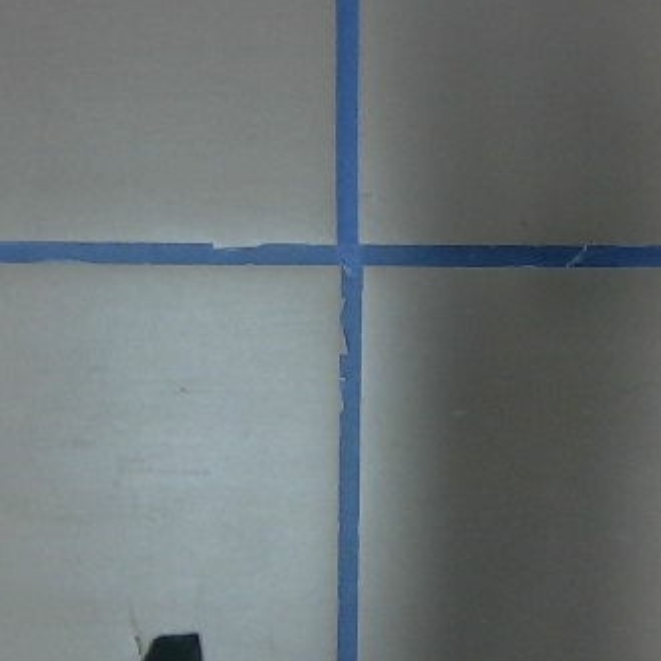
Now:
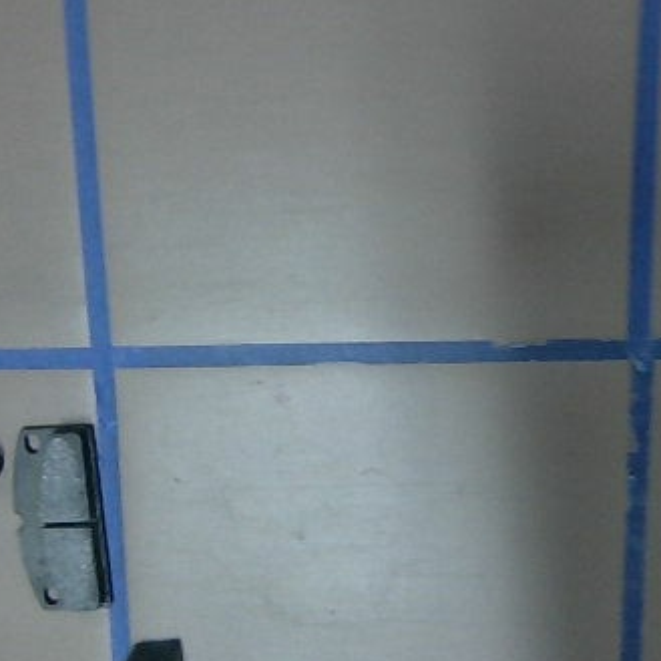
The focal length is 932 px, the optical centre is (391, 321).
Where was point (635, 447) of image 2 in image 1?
[347, 349]
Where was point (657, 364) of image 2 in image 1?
[366, 270]
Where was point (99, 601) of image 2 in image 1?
out of view
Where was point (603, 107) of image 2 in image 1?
[311, 21]
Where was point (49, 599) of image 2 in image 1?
out of view
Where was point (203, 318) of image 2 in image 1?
out of view
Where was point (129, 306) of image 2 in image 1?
out of view
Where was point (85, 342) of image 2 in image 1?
out of view
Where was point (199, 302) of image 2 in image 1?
out of view
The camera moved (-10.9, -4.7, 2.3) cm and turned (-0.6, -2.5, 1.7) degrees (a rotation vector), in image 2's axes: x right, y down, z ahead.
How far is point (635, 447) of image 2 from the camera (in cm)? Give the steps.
In image 1: (347, 349)
Lens distortion: small
Corrected for the turn = (347, 349) rotated by (0.6, 2.5, -1.7) degrees = (388, 340)
Shift in x = 388 - 635 = -247 px
Pixels from centre = 388 - 391 = -3 px
Depth = (focal length × move right - pixels from centre × move ahead) / shift = (932 × (-10.9) - (-3) × 2.3) / (-247) = (-10158.8 - (-6.9)) / (-247) = -10151.9 / (-247) = 41.1 cm
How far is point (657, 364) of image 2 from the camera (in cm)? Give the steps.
In image 1: (366, 270)
Lens distortion: small
Corrected for the turn = (366, 270) rotated by (0.6, 2.5, -1.7) degrees = (405, 260)
Shift in x = 405 - 657 = -252 px
Pixels from centre = 405 - 391 = 14 px
Depth = (focal length × move right - pixels from centre × move ahead) / shift = (932 × (-10.9) - 14 × 2.3) / (-252) = (-10158.8 - 32.2) / (-252) = -10191 / (-252) = 40.4 cm
